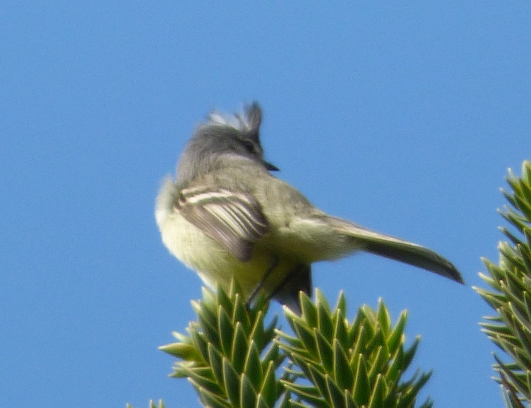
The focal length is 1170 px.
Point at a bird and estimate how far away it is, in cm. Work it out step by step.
Pixel: (259, 219)
Edges: (165, 178), (463, 282)
Size in pixels = sqrt((463 - 165)**2 + (282 - 178)**2) = 316 px
Real size ~ 9.6 cm
Distance from the camera = focal length * real size / size in pixels = 1170 * 9.6 / 316 = 35.5 cm
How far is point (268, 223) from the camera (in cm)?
35.0
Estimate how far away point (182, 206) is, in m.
0.377
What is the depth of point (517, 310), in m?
0.211
